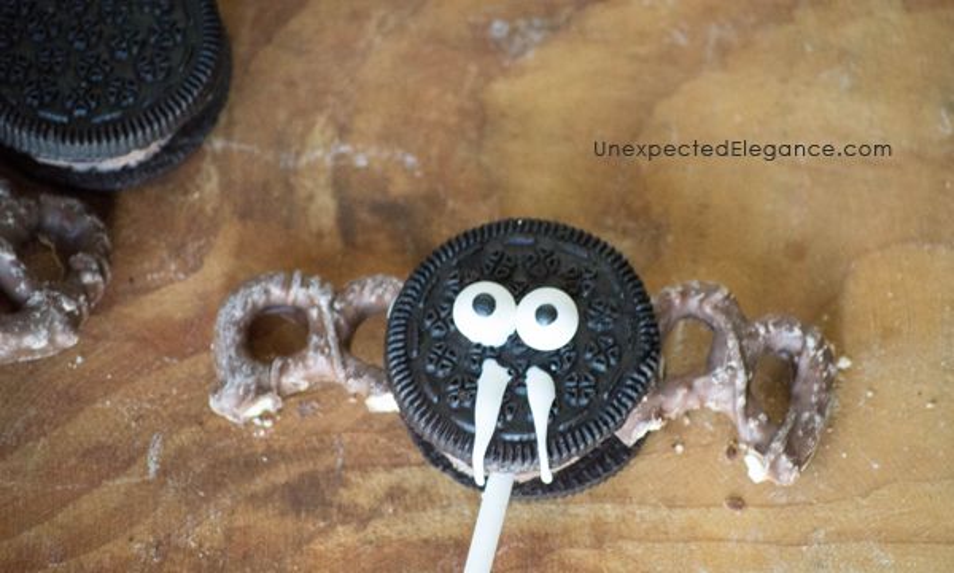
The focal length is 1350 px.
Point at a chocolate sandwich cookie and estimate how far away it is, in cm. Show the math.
Pixel: (522, 357)
Edge pixels: (500, 223), (544, 497)
Size in the image = sqrt((544 - 500)^2 + (497 - 223)^2) = 278 px
Actual size ≈ 4.5 cm
Distance = focal length * actual size / size in the image = 1350 * 4.5 / 278 = 21.9 cm
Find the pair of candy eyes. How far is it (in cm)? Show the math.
Pixel: (509, 315)
Edge pixels: (453, 311), (577, 322)
Size in the image = sqrt((577 - 453)^2 + (322 - 311)^2) = 124 px
Actual size ≈ 2.0 cm
Distance = focal length * actual size / size in the image = 1350 * 2.0 / 124 = 21.8 cm
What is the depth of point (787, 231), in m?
0.257
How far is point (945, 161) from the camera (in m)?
0.260
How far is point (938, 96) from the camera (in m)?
0.265
